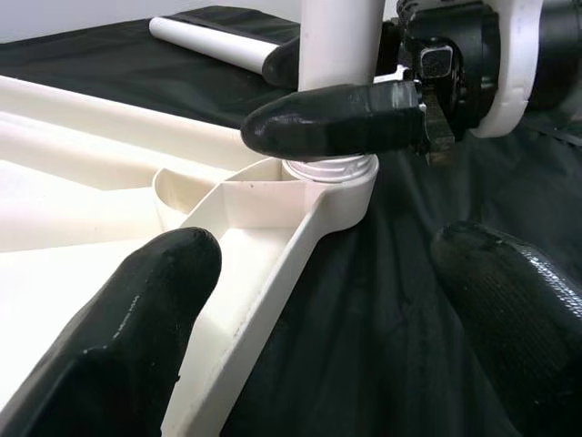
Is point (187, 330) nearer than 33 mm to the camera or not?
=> no
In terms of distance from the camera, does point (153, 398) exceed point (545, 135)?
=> no
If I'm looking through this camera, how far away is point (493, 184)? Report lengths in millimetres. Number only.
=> 246
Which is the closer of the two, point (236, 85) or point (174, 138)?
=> point (174, 138)
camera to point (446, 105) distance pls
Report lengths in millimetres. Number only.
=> 142
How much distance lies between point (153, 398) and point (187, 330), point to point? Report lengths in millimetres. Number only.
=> 18
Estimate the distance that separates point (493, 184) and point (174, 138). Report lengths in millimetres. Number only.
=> 206
